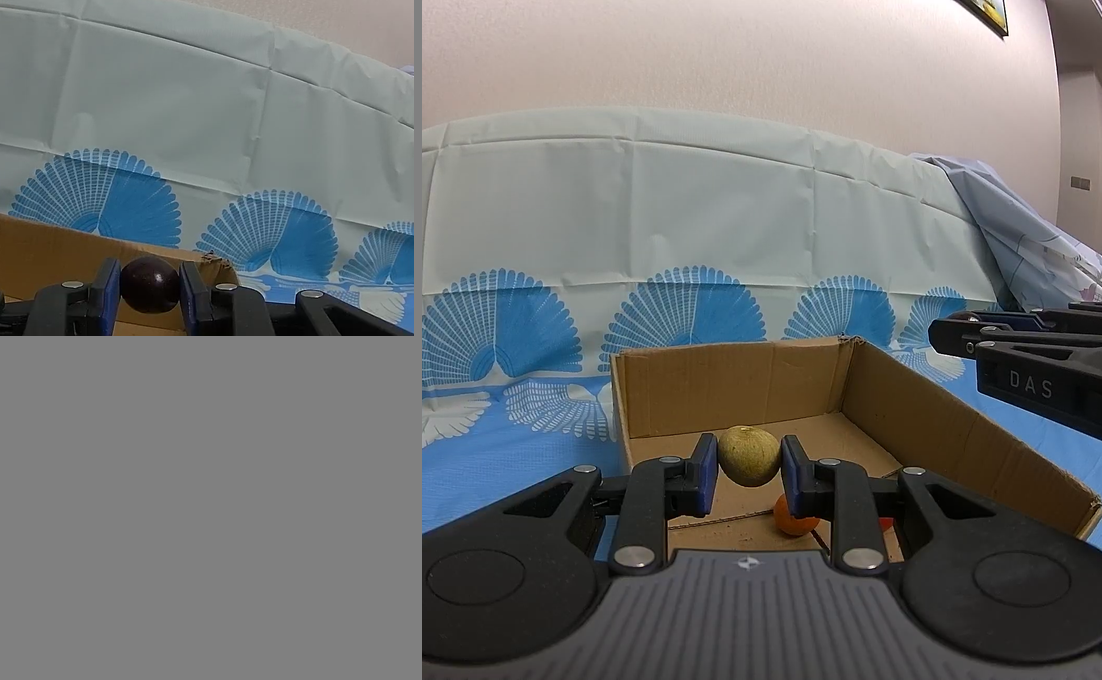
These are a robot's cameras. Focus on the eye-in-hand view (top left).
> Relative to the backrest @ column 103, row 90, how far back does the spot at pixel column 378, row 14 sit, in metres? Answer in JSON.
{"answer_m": 0.258}
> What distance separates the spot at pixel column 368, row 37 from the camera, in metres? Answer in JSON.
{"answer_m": 0.834}
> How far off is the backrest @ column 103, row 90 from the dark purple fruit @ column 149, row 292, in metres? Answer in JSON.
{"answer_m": 0.496}
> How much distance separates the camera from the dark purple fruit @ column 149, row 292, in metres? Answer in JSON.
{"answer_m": 0.125}
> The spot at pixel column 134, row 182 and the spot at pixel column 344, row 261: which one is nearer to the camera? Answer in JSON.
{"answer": "spot at pixel column 134, row 182"}
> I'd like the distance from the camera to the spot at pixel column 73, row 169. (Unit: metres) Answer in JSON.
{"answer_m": 0.560}
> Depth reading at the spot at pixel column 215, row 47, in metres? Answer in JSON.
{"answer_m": 0.618}
